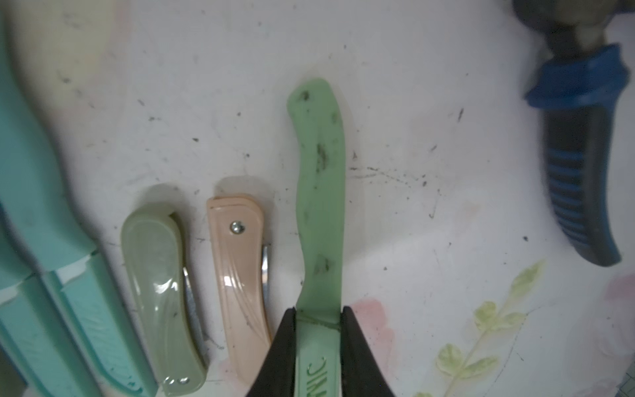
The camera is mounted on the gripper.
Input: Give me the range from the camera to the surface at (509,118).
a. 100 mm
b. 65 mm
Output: a
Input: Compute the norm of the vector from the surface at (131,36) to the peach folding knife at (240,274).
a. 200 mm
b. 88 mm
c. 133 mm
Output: b
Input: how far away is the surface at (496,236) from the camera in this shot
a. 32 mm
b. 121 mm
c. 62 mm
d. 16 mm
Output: b
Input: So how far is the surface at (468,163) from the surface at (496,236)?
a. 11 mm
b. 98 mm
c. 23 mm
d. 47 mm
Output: d
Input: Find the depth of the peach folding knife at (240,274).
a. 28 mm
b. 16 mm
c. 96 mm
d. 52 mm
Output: c
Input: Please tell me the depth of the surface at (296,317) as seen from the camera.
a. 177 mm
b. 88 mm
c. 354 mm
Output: b
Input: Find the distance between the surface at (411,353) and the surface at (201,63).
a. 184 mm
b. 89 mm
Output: a
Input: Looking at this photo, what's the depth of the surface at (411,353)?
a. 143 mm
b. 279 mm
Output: a
